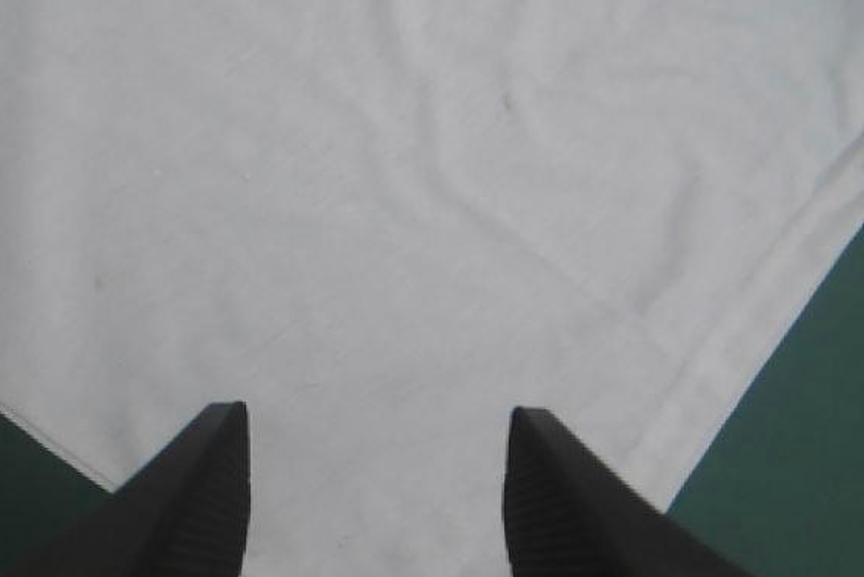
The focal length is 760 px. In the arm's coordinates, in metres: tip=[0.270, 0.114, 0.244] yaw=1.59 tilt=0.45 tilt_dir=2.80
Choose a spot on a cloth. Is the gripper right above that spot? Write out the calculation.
Cloth: pixel (383, 186)
Where the gripper would land: (299, 371)
Error right in the image ~ 0.029 m
Error up in the image ~ 0.068 m
Image right, in the arm's axes = (cos(yaw), sin(yaw)) = (cos(1.59), sin(1.59)) = (-0.019, 1.000)
Image up, in the arm's axes = (-sin(yaw), cos(yaw)) = (-1.000, -0.019)
Move = error right * image right + error up * image up = 0.029 * (-0.019, 1.000) + 0.068 * (-1.000, -0.019) = (-0.069, 0.028) m
New position = tip + move = (0.270, 0.114) + (-0.069, 0.028) = (0.201, 0.142) m
Distance to move = sqrt((-0.069)**2 + 0.028**2) = 0.074 m
Lined up (within 0.02 m)? 0.074 >= 0.02, so no
